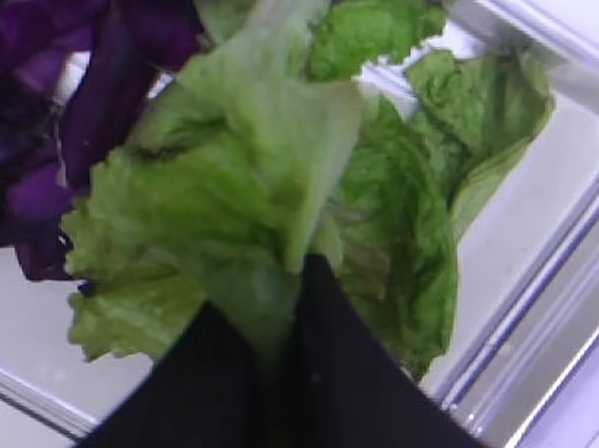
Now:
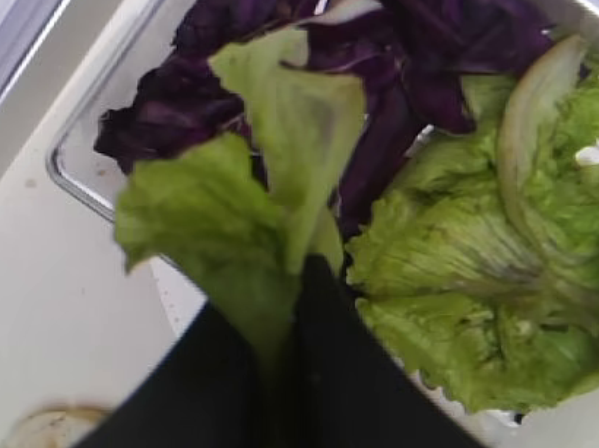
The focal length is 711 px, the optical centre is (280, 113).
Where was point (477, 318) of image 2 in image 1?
hidden
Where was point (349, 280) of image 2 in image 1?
[71, 269]
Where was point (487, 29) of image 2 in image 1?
out of view
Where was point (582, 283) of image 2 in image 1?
[363, 243]
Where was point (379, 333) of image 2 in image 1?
[110, 330]
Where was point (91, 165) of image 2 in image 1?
out of view
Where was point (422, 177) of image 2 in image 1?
[158, 129]
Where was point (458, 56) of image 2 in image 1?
out of view
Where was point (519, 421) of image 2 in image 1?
hidden
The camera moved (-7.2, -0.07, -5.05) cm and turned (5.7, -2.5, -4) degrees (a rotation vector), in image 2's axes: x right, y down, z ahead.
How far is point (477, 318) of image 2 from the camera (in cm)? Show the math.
In image 1: hidden, so can't triangulate
Depth ≈ 23.3 cm
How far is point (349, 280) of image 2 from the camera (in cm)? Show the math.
In image 1: (71, 269)
Lens distortion: small
Corrected for the turn = (71, 269) rotated by (-5.7, 2.5, 4) degrees = (86, 328)
Disparity in x = 86 − 349 = -263 px
Pixels from centre = 86 − 280 = -194 px
Depth = (focal length × move right − pixels from centre × move ahead) ÷ disparity = (711 × (-7.2) − (-194) × (-5.05)) ÷ (-263) = (-5119.2 − 979.7) ÷ (-263) = -6098.9 ÷ (-263) = 23.2 cm
